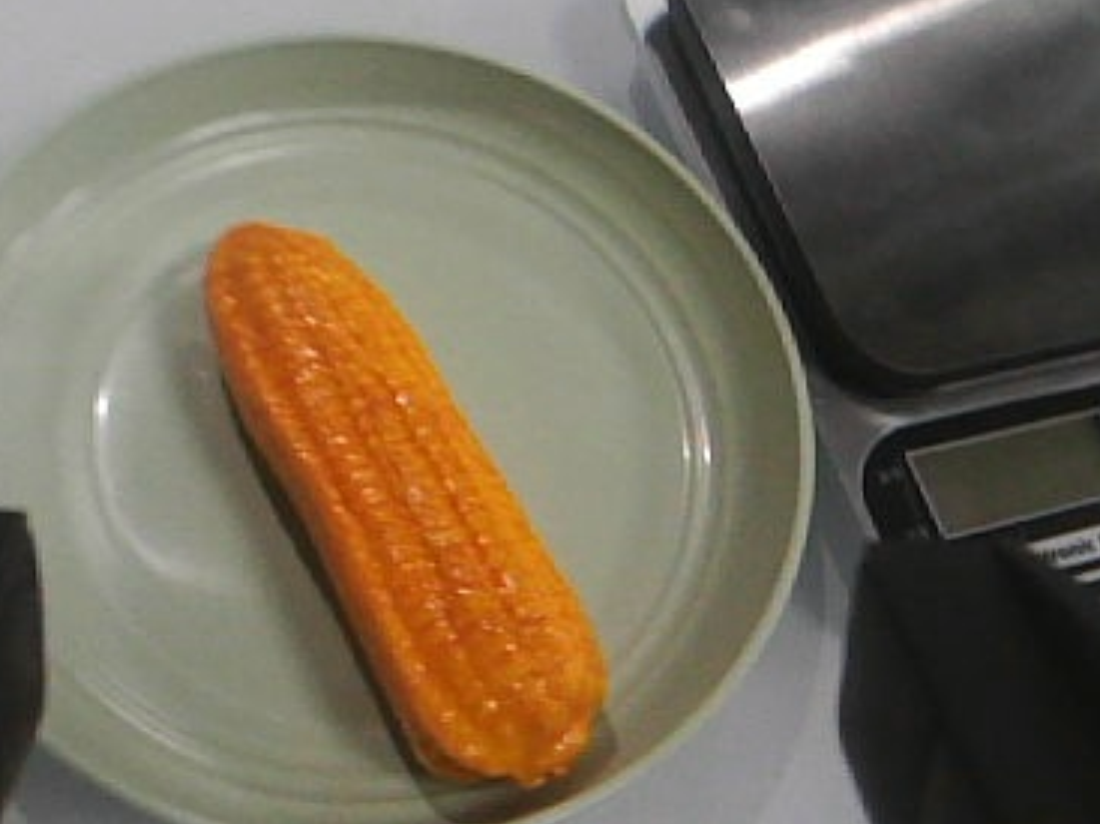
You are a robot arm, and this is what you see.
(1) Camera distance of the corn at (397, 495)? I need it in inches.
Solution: 11.4 in
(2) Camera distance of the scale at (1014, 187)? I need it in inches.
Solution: 14.5 in
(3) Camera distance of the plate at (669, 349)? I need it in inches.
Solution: 14.1 in
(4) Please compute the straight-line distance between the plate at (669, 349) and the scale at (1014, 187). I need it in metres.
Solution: 0.096 m
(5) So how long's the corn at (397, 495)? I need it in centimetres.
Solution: 13.4 cm
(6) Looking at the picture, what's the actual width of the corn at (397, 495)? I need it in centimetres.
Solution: 4.0 cm
